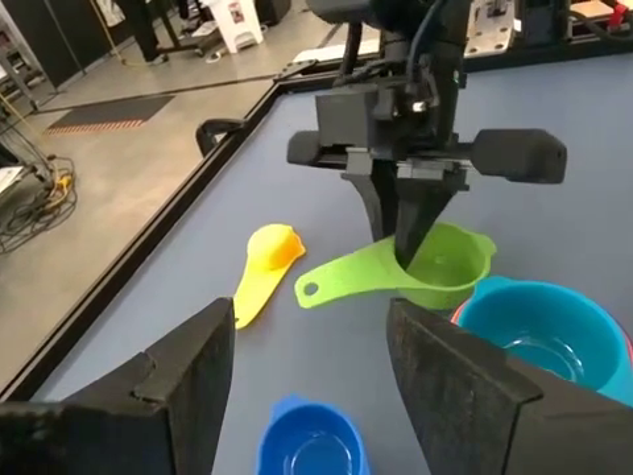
### Left or right: which lateral move takes the gripper away from the blue cup located at 534,317?
left

### which way must the green cup located at 451,261 travel sideways to end up centred in the photo?
left

### From the viewpoint of the camera, is the handle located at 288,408 to the right or left of the blue cup located at 534,317?
left

### Vertically in the frame, which direction is the handle from the blue cup located at 534,317: down or up?
down

### In the direction the gripper is pointing, would moving 0.21 m take the fingertips beyond the blue cup located at 534,317? Yes or no?
yes

